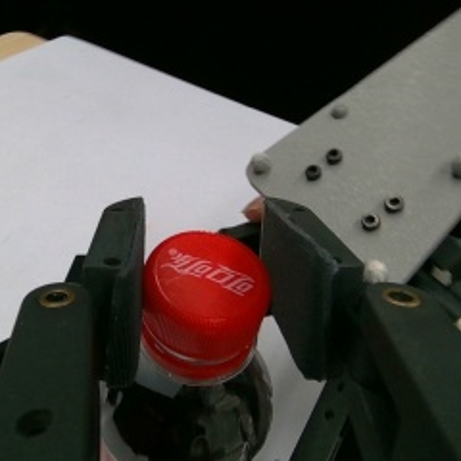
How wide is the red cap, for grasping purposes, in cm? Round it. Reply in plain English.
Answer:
3 cm or so.
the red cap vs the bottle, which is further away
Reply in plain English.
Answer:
It would be the bottle.
